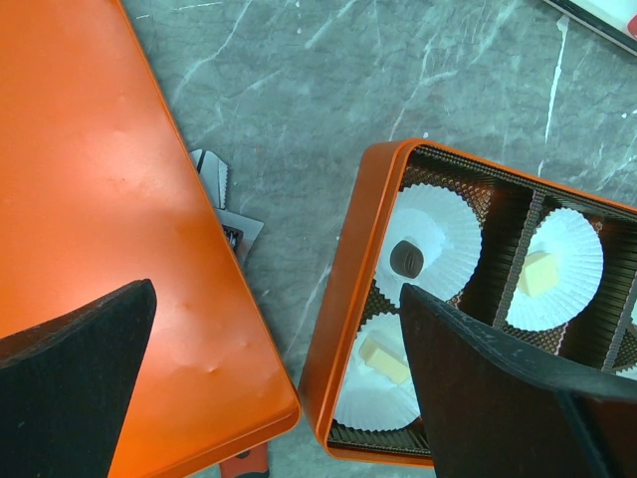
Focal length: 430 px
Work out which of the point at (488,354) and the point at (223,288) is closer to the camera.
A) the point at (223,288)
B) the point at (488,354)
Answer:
B
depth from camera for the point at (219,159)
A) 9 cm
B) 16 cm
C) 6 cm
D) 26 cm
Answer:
D
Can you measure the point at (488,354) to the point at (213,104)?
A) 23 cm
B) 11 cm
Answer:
A
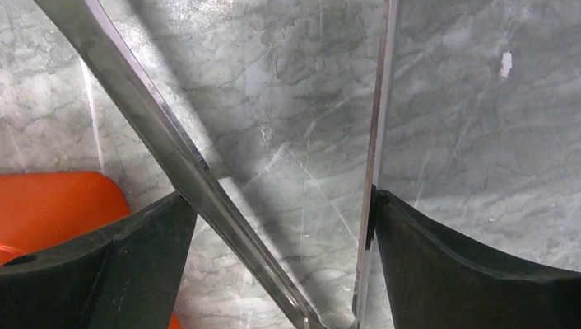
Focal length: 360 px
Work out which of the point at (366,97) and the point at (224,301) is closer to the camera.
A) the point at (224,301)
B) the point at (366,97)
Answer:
B
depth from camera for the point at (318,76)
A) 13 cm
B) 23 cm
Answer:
A
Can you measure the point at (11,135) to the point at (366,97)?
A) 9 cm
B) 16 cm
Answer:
B
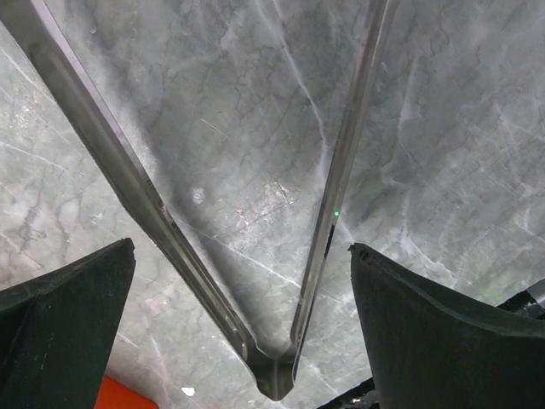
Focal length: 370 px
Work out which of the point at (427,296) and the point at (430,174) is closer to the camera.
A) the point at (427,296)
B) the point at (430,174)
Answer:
A
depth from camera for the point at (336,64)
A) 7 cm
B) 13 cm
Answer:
B
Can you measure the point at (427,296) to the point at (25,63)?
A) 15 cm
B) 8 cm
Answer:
A
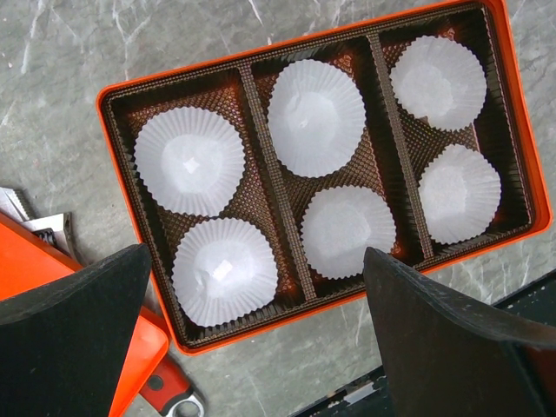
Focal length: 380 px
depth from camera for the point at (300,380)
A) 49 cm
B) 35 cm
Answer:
B
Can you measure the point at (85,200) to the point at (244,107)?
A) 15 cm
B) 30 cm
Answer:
A
